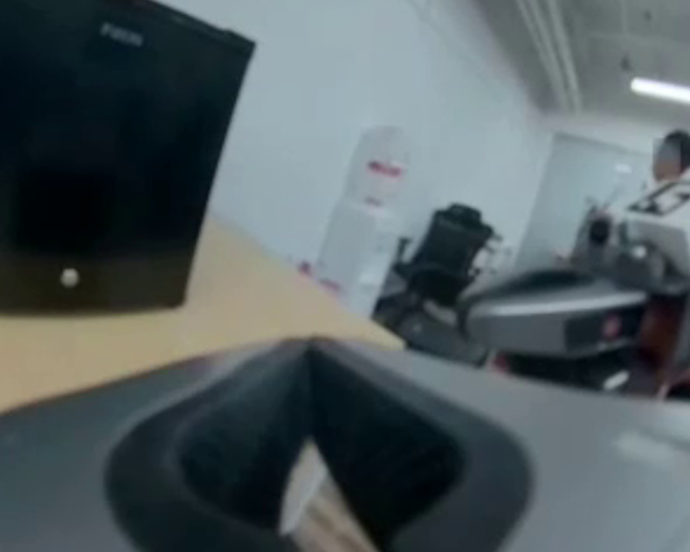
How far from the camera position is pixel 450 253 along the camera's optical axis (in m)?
2.838

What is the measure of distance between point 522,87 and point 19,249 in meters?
4.895

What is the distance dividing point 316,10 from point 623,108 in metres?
5.056

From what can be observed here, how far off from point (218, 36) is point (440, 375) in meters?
0.521

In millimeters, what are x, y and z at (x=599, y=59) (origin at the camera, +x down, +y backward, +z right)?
(-2768, -3893, 3802)

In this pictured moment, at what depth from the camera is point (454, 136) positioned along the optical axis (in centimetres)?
281.2

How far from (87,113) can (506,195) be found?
4.968 m

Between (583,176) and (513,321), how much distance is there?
18.222 feet

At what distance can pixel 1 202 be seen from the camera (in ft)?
1.016

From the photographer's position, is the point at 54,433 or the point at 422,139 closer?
the point at 54,433

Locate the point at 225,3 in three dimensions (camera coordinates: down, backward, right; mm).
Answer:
(-1012, -1008, -444)

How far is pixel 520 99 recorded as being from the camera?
3.810 m

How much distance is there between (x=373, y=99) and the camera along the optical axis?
1870 millimetres

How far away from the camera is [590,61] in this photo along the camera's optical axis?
13.298ft

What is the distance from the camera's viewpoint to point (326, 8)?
4.414 ft

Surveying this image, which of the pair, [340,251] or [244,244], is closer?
[244,244]

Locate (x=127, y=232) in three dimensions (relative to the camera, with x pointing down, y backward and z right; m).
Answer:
(-0.048, -0.457, -0.315)

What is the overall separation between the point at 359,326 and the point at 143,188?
553mm

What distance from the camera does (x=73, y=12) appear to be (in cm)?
25.5

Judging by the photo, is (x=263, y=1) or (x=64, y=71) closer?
(x=64, y=71)

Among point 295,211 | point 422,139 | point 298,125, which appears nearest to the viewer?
point 298,125

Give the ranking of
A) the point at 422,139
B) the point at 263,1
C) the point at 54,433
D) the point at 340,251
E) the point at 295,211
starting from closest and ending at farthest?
1. the point at 54,433
2. the point at 263,1
3. the point at 295,211
4. the point at 340,251
5. the point at 422,139

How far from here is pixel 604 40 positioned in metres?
3.378
